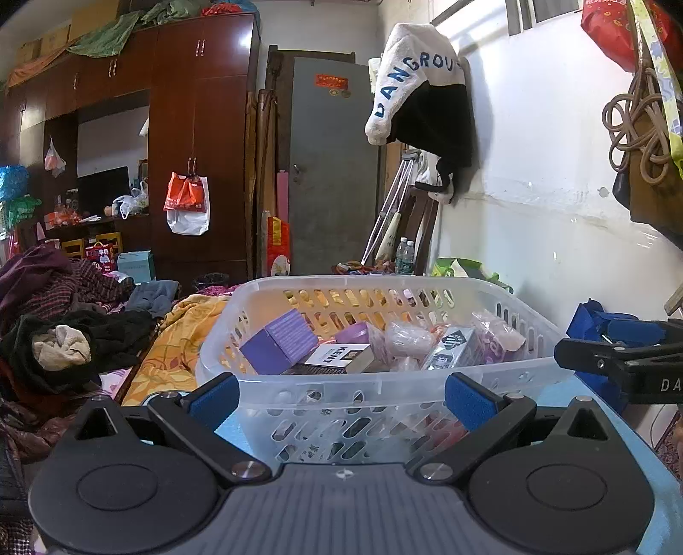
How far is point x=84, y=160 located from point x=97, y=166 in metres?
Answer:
about 0.20m
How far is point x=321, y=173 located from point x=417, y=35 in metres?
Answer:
about 1.62m
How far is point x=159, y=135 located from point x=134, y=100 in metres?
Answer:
about 0.54m
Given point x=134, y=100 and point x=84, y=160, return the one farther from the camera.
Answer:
point x=84, y=160
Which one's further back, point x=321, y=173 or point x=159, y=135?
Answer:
point x=321, y=173
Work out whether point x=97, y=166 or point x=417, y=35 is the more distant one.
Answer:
point x=97, y=166
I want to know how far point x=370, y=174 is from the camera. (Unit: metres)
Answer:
about 2.57m
